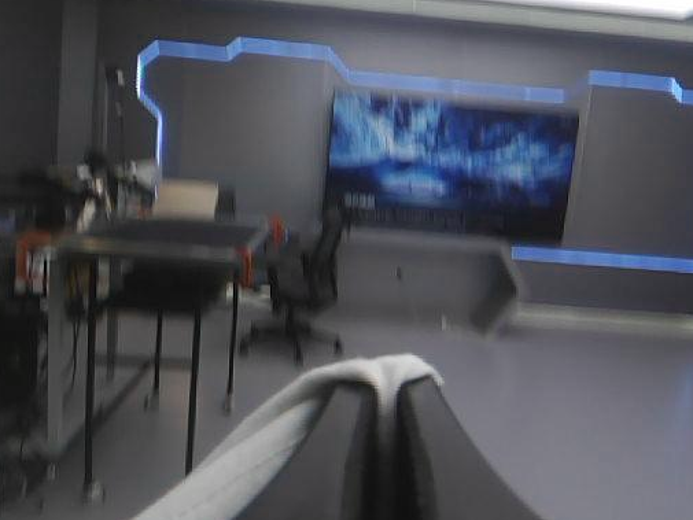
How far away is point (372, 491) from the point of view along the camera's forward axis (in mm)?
109

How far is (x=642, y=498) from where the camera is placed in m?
2.661

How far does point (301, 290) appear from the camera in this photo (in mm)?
4151

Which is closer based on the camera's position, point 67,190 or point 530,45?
point 67,190

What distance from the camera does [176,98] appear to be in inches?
197.00

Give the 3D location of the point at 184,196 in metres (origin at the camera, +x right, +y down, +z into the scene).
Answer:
(-0.968, -0.380, 4.109)

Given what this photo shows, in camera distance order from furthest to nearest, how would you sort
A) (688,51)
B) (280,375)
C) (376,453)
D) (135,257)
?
(688,51) > (280,375) > (135,257) > (376,453)

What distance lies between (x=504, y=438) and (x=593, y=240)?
244.0 centimetres

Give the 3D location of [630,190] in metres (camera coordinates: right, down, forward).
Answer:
(2.141, -0.528, 5.032)

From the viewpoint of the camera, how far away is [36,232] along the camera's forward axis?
2.409 meters

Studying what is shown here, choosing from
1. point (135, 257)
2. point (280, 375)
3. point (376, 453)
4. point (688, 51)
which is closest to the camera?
point (376, 453)

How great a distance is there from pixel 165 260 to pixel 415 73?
3268mm

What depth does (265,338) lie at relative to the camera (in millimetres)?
4163

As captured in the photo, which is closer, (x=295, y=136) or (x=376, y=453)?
(x=376, y=453)

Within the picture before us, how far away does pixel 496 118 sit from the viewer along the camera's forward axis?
16.479 feet

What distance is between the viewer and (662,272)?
5.122m

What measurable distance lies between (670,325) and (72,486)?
4.437 m

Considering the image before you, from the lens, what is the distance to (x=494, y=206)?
201.80 inches

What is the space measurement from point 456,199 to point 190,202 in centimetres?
204.4

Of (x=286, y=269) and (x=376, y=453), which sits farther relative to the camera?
(x=286, y=269)

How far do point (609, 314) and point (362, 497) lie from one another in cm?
550.8

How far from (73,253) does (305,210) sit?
296.9cm

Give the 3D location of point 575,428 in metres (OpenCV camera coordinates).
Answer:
(1.128, 0.831, 3.326)
